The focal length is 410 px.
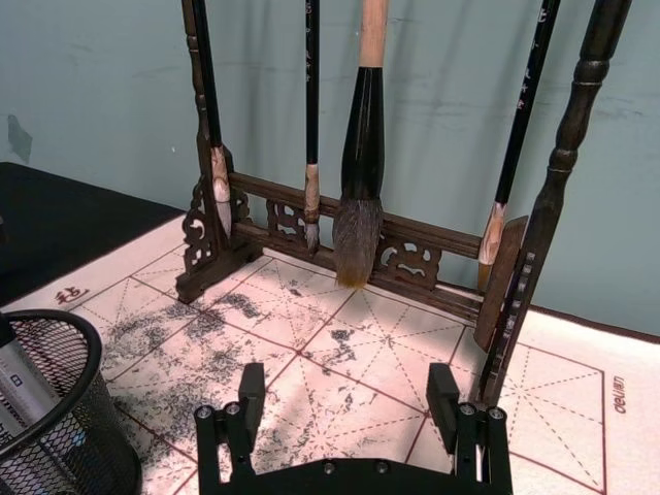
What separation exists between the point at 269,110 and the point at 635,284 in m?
0.36

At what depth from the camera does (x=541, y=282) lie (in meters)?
0.36

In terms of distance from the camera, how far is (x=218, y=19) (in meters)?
0.40

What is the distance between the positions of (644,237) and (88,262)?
0.50m

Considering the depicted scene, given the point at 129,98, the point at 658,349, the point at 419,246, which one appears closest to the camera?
the point at 419,246

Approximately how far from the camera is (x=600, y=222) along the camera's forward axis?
319 mm

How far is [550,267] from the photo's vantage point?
350mm

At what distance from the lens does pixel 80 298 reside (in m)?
0.37

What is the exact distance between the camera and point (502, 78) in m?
0.31

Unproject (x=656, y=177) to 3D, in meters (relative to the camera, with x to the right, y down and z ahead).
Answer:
(0.237, -0.050, 0.290)

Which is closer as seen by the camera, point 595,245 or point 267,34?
point 595,245

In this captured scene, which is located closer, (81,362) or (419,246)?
(81,362)

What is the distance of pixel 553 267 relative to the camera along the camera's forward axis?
13.73 inches

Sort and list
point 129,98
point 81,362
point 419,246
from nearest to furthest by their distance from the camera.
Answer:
point 81,362
point 419,246
point 129,98

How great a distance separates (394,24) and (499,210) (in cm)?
19.7

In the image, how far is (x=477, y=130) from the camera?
33.2 cm

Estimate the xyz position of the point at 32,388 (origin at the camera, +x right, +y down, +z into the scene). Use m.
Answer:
(-0.140, 0.067, 0.191)

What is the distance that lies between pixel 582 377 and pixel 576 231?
0.12 m

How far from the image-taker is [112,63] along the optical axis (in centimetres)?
48.9

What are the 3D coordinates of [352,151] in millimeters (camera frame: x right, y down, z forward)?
(14, -56, 237)

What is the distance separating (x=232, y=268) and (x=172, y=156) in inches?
8.07

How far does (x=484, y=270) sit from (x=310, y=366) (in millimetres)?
142

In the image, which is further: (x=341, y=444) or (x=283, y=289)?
(x=283, y=289)
